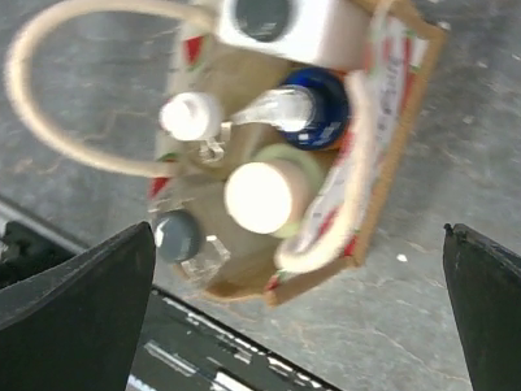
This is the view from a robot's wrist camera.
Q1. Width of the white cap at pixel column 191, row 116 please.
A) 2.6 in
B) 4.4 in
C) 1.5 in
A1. C) 1.5 in

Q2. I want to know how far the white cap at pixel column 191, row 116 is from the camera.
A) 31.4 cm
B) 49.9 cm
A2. A) 31.4 cm

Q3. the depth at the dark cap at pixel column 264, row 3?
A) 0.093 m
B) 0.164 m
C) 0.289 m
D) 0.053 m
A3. C) 0.289 m

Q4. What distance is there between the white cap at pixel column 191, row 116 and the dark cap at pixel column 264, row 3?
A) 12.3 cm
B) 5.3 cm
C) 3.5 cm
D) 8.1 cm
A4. D) 8.1 cm

